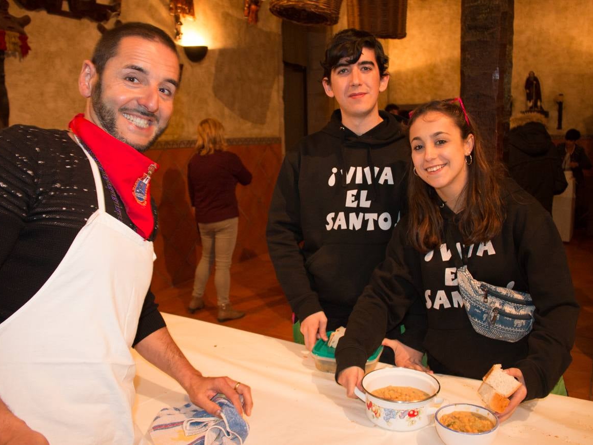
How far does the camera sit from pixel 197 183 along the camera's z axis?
4.14 m

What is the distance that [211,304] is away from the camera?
4510 mm

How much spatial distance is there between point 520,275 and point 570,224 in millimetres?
6259

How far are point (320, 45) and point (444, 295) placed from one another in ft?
22.1

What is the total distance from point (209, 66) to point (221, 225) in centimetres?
207

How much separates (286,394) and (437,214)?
28.9 inches

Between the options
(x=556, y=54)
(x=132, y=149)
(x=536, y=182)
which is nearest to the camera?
(x=132, y=149)

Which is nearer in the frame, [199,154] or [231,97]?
[199,154]

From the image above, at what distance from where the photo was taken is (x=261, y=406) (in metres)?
1.29

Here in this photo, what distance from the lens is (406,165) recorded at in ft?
5.90

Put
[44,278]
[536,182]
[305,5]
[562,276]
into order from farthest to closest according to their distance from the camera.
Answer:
1. [536,182]
2. [305,5]
3. [562,276]
4. [44,278]

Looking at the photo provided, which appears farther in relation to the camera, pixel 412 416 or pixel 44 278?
pixel 412 416

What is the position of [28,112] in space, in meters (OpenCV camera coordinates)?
(-2.04, -0.84, 3.62)

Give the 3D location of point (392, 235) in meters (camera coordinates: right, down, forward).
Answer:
(0.33, 0.05, 1.65)

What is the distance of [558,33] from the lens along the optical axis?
7458 millimetres

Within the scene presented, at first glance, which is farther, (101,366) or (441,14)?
(441,14)

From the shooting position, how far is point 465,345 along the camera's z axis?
1.50 metres

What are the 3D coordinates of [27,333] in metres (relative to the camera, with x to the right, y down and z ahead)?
(-0.48, 0.20, 0.85)

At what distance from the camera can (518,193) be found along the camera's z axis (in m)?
1.49

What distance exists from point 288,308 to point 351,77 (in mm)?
2931

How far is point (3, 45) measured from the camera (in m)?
3.35

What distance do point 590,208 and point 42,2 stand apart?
7658mm

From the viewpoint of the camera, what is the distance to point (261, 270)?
5.67 m
